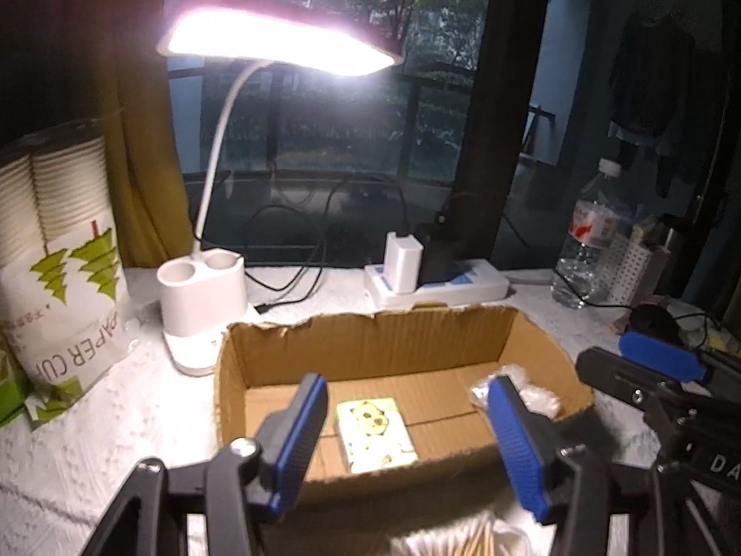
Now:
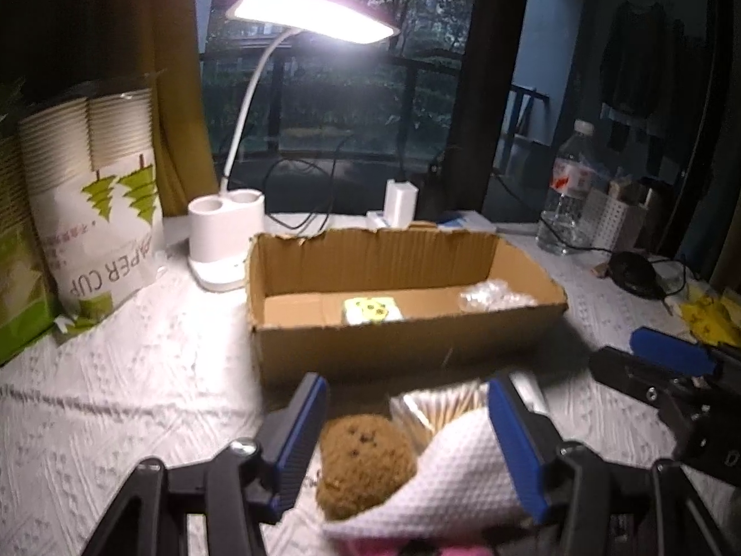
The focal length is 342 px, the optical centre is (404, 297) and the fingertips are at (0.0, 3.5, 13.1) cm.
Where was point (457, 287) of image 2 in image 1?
[467, 369]
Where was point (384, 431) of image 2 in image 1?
out of view
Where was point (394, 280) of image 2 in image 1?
[396, 365]
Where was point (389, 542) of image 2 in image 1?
out of view
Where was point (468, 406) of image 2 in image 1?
[478, 547]
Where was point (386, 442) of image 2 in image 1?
out of view
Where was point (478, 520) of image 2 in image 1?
out of view
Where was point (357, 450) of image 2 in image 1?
out of view
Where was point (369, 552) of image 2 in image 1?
out of view
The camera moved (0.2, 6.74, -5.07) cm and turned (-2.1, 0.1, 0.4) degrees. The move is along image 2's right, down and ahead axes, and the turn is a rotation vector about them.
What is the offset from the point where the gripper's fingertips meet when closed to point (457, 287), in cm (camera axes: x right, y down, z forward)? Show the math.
Match in image 1: (467, 369)
Lens distortion: small
Without the rotation = (467, 369) rotated by (2.1, -0.1, -0.4) degrees = (466, 356)
Parallax in y = 356 - 287 = 69 px
Pixels from centre = 356 - 297 = 59 px
Depth = (focal length × move down - pixels from centre × move ahead) / parallax = (342 × 6.74 - 59 × (-5.07)) / 69 = (2305.08 - (-299.13)) / 69 = 2604.21 / 69 = 37.7 cm
Right of the camera = (x - centre x) × depth / focal length = (457 - 404) × 37.7 / 342 = 5.8 cm
Down from the camera = (y - centre y) × depth / focal length = (287 - 297) × 37.7 / 342 = -1.1 cm
From the fingertips = (right, down, depth) - fingertips = (5.8, -1.1, 37.7) - (0.0, 3.5, 13.1) = (5.8, -4.6, 24.6) cm
If I closed now, would that point be between the fingertips? no
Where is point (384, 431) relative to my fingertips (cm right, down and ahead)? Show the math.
Match in image 1: out of view, so can't triangulate
Estimated depth ≈ 18.2 cm
Right of the camera ≈ -1.2 cm
Down from the camera ≈ 7.6 cm
From the fingertips = (right, down, depth) - fingertips = (-1.2, 7.6, 18.2) - (0.0, 3.5, 13.1) = (-1.2, 4.1, 5.1) cm
If I closed now, would that point be between the fingertips? no
